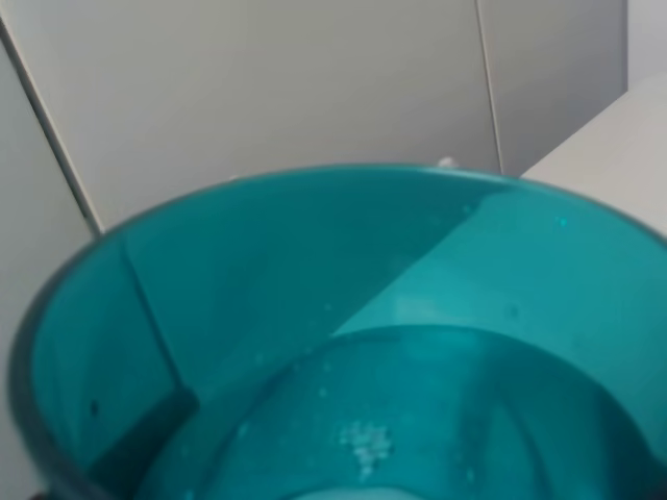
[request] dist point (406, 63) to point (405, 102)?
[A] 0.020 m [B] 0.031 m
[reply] [B] 0.031 m
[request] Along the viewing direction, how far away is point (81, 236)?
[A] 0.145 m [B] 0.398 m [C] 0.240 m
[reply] [B] 0.398 m
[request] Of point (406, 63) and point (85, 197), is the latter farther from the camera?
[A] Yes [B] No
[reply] [B] No
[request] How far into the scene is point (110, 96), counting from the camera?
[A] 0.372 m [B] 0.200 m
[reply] [A] 0.372 m
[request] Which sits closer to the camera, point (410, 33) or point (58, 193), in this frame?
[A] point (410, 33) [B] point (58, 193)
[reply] [B] point (58, 193)
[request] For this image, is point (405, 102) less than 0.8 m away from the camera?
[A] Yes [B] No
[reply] [A] Yes
